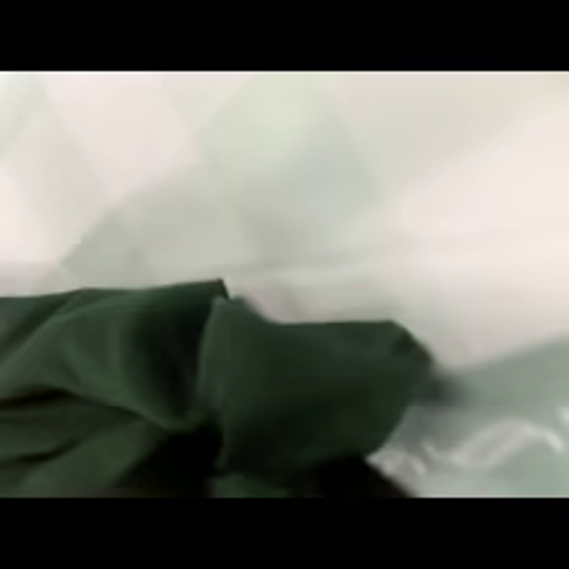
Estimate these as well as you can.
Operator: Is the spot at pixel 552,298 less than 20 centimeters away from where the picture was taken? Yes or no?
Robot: yes
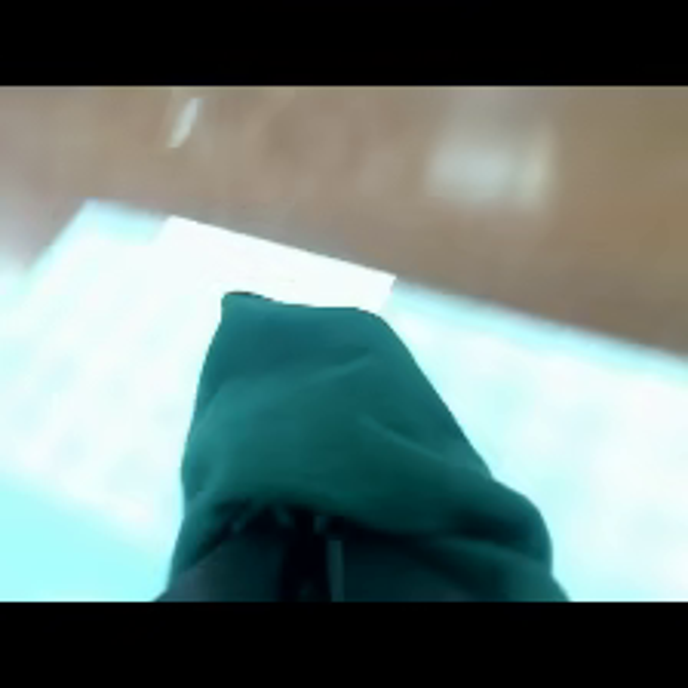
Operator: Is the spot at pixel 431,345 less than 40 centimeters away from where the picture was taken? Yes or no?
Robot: no
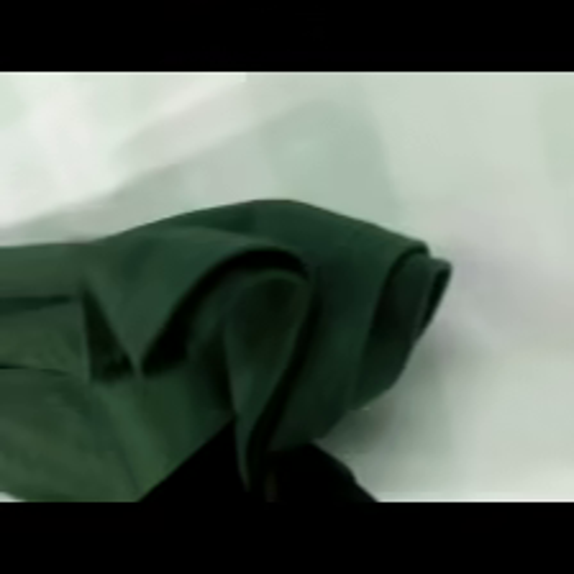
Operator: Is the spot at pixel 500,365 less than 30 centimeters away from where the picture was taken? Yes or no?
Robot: yes
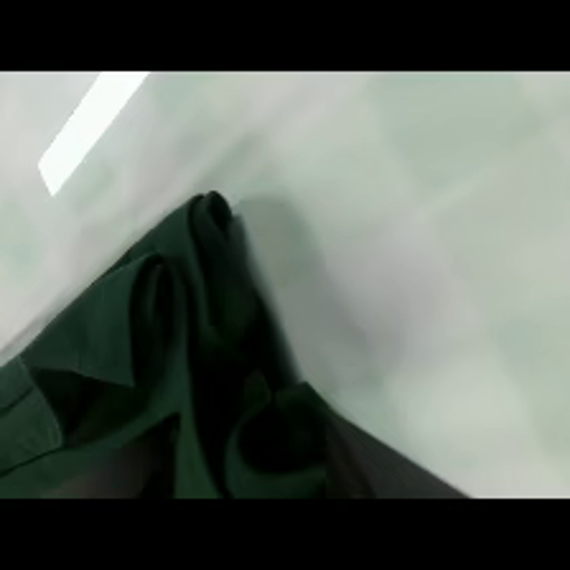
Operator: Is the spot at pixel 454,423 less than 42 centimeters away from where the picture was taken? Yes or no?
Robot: yes
